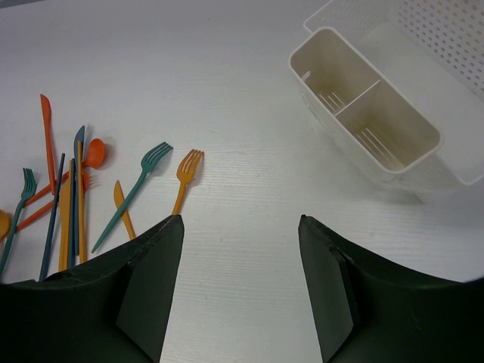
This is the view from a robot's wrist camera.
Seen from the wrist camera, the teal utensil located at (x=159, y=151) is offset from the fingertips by 11.0 cm to the left.
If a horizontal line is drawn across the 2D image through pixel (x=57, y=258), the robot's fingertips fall above it.
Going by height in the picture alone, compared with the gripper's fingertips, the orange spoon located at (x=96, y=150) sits higher.
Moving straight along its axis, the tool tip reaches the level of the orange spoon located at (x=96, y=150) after 22.3 cm.
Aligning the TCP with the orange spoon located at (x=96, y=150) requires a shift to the left.
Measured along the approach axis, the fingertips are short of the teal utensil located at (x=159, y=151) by 21.0 cm.
